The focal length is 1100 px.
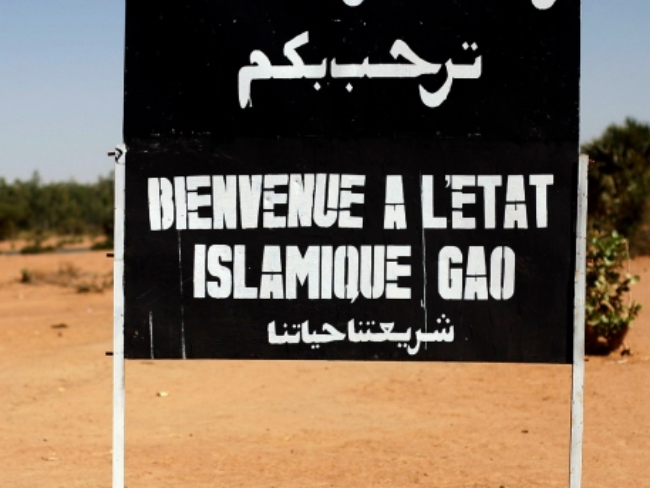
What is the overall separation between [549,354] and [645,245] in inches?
1122

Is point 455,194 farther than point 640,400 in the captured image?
No

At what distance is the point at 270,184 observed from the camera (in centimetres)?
675

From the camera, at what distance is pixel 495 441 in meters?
11.2

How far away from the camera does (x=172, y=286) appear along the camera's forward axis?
6708mm

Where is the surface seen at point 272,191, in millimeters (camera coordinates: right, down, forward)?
(-324, -323, 6754)

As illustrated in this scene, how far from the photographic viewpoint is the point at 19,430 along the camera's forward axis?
1172 cm

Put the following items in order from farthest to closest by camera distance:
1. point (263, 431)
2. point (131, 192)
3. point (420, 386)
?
point (420, 386)
point (263, 431)
point (131, 192)

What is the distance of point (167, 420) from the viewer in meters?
12.2

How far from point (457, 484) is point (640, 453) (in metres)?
2.22

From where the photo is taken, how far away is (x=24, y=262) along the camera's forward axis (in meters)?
42.3

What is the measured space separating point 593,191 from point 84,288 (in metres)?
16.9

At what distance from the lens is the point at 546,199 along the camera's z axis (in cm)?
675

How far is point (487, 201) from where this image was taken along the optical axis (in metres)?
6.76

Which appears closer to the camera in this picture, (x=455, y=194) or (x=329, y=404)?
(x=455, y=194)

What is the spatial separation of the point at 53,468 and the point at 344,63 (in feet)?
17.1

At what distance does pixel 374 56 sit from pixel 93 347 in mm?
12109

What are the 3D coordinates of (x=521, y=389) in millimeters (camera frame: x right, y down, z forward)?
(2501, 1852, 14137)

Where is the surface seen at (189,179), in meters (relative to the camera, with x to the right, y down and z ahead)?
(-0.83, -0.39, 6.72)

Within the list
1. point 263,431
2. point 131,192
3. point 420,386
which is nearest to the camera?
point 131,192

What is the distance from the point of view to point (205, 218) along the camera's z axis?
6.74 m

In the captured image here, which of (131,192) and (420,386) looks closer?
(131,192)

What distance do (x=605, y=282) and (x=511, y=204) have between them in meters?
9.78
